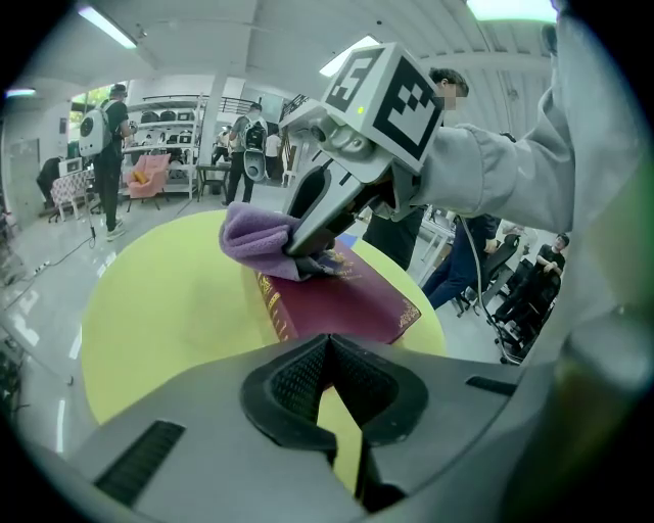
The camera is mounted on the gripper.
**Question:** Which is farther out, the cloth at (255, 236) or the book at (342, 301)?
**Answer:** The book.

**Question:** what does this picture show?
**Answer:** a gripper with a patterned marker cube on it is holding a purple cloth against a dark red book on a round yellow table, with people in the room behind.

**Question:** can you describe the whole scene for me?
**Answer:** a wide fisheye view shows a bright indoor room with a round yellow table up front, where a gripper presses a purple cloth onto a maroon book. another gripper's dark jaws sit at the bottom of the view. in the background there are several people, some wearing backpacks, plus a pink armchair and white shelves.

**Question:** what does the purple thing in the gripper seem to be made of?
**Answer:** soft fabric

